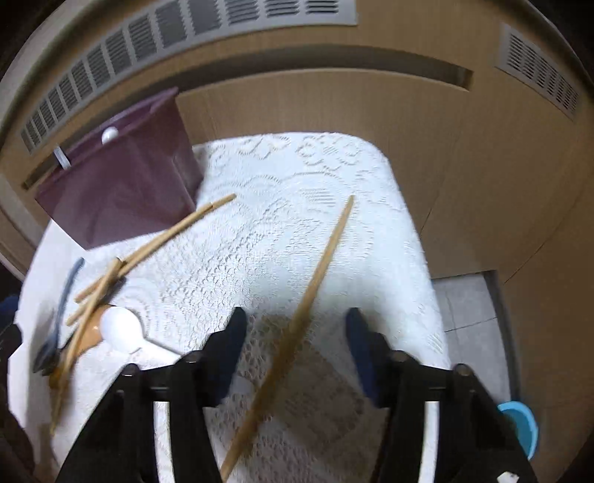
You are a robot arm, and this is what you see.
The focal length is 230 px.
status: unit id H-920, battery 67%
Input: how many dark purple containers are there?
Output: there's just one dark purple container.
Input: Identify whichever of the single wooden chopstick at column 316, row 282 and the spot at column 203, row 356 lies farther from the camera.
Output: The single wooden chopstick at column 316, row 282 is the farther one.
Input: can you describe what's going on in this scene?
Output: a black two-fingered gripper is reaching over a table covered with a white lacy cloth. there are thin wooden sticks, a white spoon and some other utensils on the cloth, plus a dark purple container at the back left. behind the table are curved wood-look panels with slotted vents.
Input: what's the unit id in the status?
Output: it's H-920
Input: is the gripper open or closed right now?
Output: it's open, with a clear gap between the two fingers.
